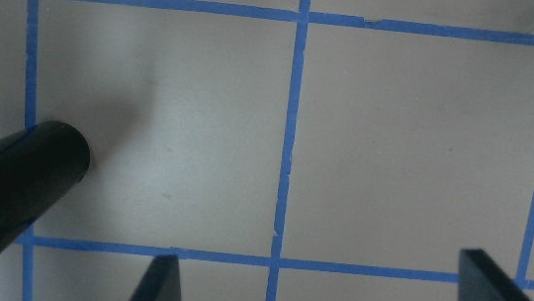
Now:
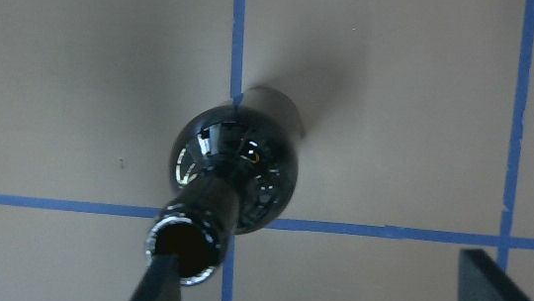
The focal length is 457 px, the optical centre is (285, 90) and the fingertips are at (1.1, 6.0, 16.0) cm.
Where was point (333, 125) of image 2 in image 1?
[122, 156]
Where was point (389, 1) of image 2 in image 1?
[172, 46]
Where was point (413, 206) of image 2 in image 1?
[195, 230]
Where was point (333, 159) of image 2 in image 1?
[123, 188]
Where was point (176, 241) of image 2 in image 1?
out of view
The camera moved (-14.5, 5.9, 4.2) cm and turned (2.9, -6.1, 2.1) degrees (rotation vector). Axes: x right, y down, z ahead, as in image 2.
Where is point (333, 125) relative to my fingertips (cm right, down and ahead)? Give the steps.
Same point in image 1: (122, 156)
Lens distortion: small
Without the rotation = (122, 156) rotated by (-2.9, 6.1, -2.1) degrees = (177, 182)
Shift in x = 177 - 333 = -156 px
Pixels from centre = 177 - 285 = -108 px
Depth = (focal length × move right - pixels from centre × move ahead) / shift = (457 × (-14.5) - (-108) × 4.2) / (-156) = (-6626.5 - (-453.6)) / (-156) = -6172.9 / (-156) = 39.6 cm
Right of the camera = (x - centre x) × depth / focal length = (333 - 285) × 39.6 / 457 = 4.2 cm
Down from the camera = (y - centre y) × depth / focal length = (125 - 90) × 39.6 / 457 = 3.0 cm
From the fingertips = (right, down, depth) - fingertips = (4.2, 3.0, 39.6) - (1.1, 6.0, 16.0) = (3.1, -3.0, 23.6) cm
Is that point where the fingertips would close? no
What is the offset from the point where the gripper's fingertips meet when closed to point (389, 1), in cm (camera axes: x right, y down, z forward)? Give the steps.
Same point in image 1: (172, 46)
Lens distortion: small
Without the rotation = (172, 46) rotated by (-2.9, 6.1, -2.1) degrees = (222, 73)
Shift in x = 222 - 389 = -167 px
Pixels from centre = 222 - 285 = -63 px
Depth = (focal length × move right - pixels from centre × move ahead) / shift = (457 × (-14.5) - (-63) × 4.2) / (-167) = (-6626.5 - (-264.6)) / (-167) = -6361.9 / (-167) = 38.1 cm
Right of the camera = (x - centre x) × depth / focal length = (389 - 285) × 38.1 / 457 = 8.7 cm
Down from the camera = (y - centre y) × depth / focal length = (1 - 90) × 38.1 / 457 = -7.4 cm
From the fingertips = (right, down, depth) - fingertips = (8.7, -7.4, 38.1) - (1.1, 6.0, 16.0) = (7.6, -13.4, 22.1) cm
Is that point where the fingertips would close? no
